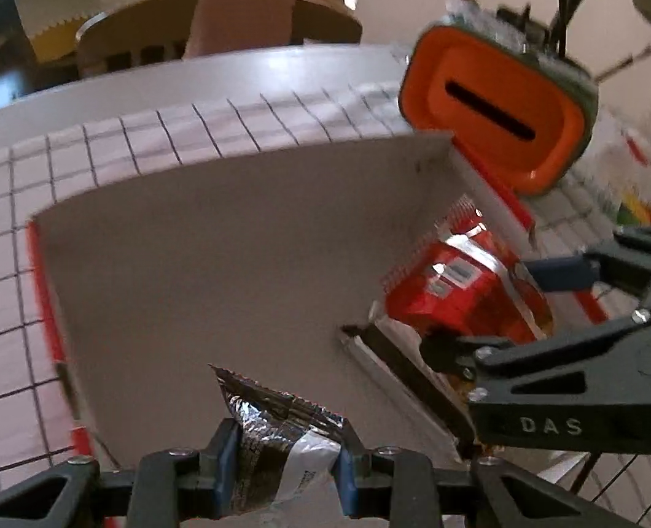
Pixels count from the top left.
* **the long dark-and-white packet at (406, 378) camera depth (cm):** 28
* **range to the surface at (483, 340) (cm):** 17
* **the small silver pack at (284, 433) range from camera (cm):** 12
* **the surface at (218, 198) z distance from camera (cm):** 25
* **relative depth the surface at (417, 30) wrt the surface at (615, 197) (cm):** 46
